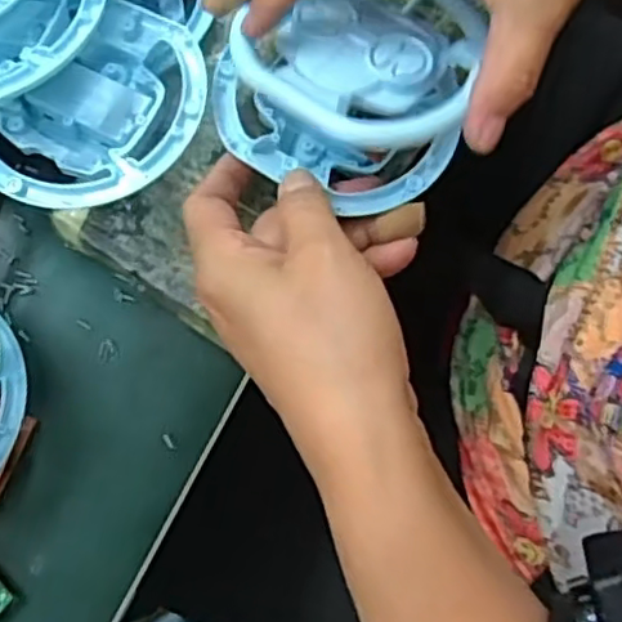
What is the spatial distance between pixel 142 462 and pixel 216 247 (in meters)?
0.115

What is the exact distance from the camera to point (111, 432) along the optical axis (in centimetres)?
35.7

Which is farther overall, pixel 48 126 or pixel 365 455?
pixel 48 126

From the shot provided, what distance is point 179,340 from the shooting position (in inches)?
14.44

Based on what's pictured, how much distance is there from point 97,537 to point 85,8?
221 millimetres

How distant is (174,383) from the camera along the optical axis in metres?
0.362

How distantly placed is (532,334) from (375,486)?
0.605 feet

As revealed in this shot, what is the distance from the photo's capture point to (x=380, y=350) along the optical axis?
0.274 meters

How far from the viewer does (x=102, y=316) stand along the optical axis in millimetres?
367

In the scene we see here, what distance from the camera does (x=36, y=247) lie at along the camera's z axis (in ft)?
1.227

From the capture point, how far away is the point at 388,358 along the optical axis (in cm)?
27.5

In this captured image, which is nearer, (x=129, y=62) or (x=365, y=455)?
(x=365, y=455)

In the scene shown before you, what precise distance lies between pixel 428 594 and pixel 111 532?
150 millimetres

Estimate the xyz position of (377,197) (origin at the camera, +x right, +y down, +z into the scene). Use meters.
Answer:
(0.027, -0.048, 0.338)

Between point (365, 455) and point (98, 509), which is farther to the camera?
point (98, 509)

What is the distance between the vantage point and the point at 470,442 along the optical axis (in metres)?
0.460

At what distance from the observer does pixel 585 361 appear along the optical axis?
0.340m

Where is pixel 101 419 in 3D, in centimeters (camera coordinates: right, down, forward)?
(-9.3, 4.7, 35.7)

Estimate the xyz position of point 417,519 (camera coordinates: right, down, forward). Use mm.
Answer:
(32, 64, 267)

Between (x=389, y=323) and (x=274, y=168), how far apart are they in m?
0.094

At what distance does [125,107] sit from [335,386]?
15.5 centimetres
